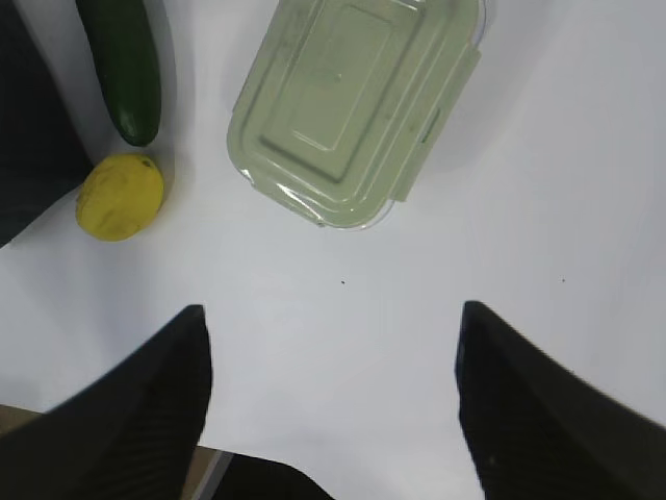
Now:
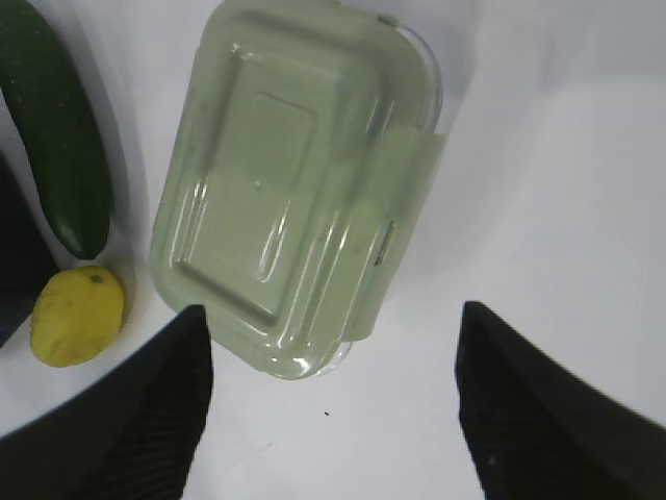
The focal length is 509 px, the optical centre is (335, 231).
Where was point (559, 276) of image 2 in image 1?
[538, 174]
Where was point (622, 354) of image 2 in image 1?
[575, 229]
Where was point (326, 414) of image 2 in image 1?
[342, 283]
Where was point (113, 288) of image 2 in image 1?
[157, 174]
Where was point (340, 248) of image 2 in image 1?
[402, 125]
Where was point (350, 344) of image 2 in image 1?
[392, 203]
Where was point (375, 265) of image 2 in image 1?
[422, 142]
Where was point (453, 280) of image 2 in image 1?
[459, 176]
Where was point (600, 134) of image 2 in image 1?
[578, 73]
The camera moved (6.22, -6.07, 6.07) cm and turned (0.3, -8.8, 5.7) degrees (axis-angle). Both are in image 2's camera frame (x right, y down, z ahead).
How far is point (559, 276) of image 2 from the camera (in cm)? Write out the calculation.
Same point in image 1: (538, 174)
Lens distortion: small
Corrected for the turn = (538, 174) rotated by (-0.3, 8.8, -5.7) degrees = (628, 147)
Shift in y = 147 − 276 = -129 px
Pixels from centre = 147 − 231 = -84 px
Depth = (focal length × move down − pixels from centre × move ahead) ÷ shift = (509 × (-6.07) − (-84) × 6.07) ÷ (-129) = (-3089.63 − (-509.88)) ÷ (-129) = -2579.75 ÷ (-129) = 20.0 cm
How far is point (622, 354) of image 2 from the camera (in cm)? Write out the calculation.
Same point in image 1: (575, 229)
Lens distortion: small
Corrected for the turn = (575, 229) rotated by (-0.3, 8.8, -5.7) degrees = (677, 201)
Shift in y = 201 − 354 = -153 px
Pixels from centre = 201 − 231 = -30 px
Depth = (focal length × move down − pixels from centre × move ahead) ÷ shift = (509 × (-6.07) − (-30) × 6.07) ÷ (-153) = (-3089.63 − (-182.1)) ÷ (-153) = -2907.53 ÷ (-153) = 19.0 cm
